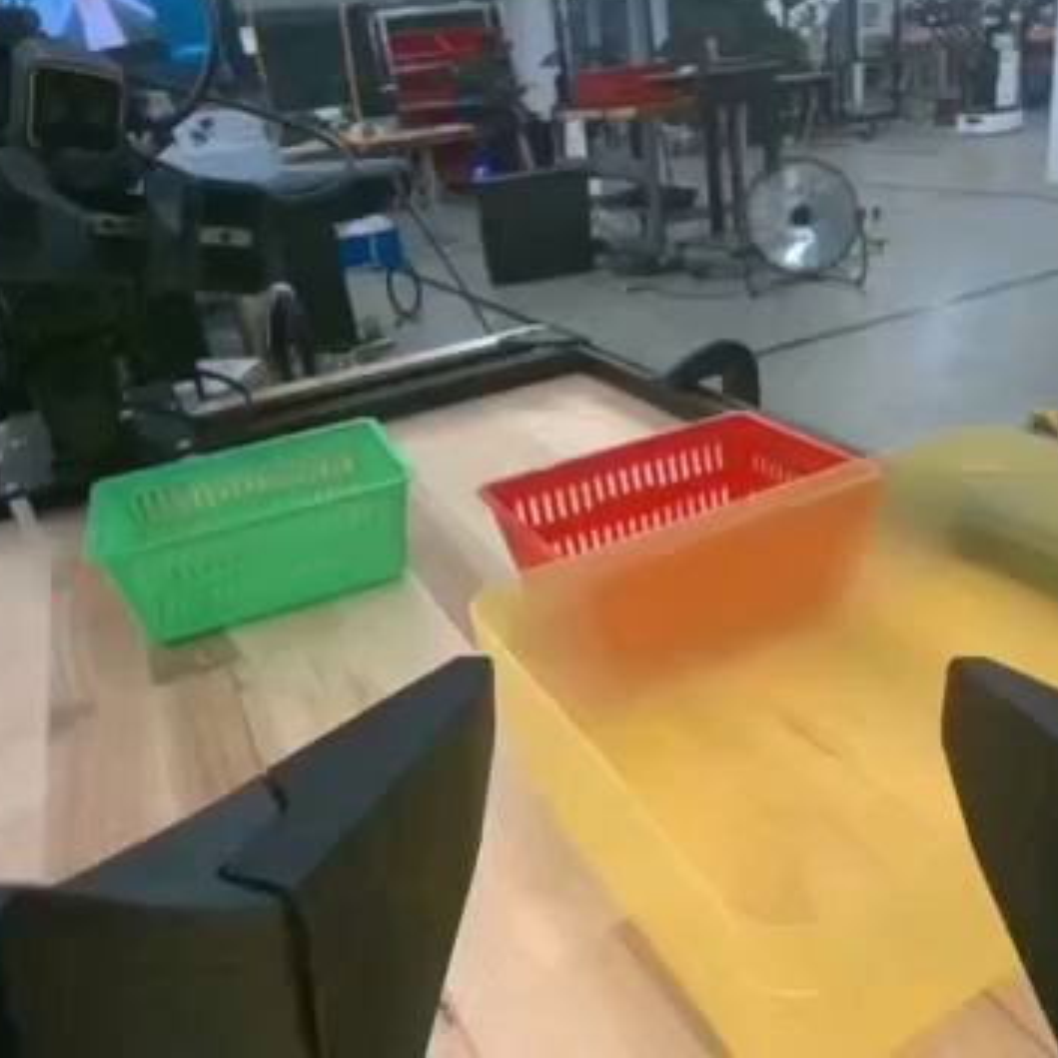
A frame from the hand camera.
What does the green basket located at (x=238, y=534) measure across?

13.9 cm.

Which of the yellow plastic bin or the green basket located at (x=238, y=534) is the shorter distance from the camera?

The yellow plastic bin.

